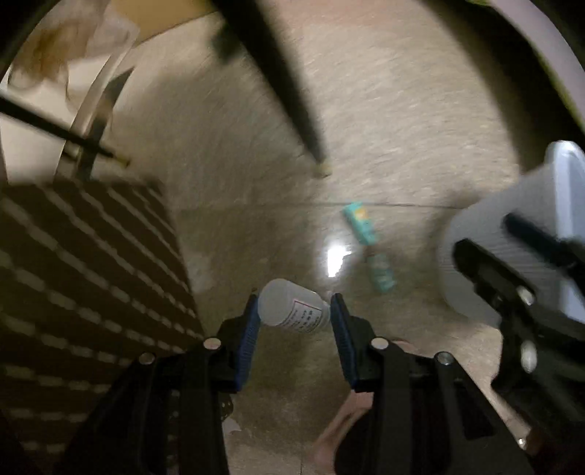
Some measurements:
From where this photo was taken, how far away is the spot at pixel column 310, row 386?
It's 33.0 cm away.
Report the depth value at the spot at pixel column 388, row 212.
I'd say 33.3 cm.
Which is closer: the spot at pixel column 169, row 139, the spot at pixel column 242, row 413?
The spot at pixel column 242, row 413 is in front.
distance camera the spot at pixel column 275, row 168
Looks like 36.7 cm.
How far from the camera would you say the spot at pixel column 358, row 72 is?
The depth is 34.5 cm.
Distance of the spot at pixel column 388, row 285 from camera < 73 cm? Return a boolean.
True
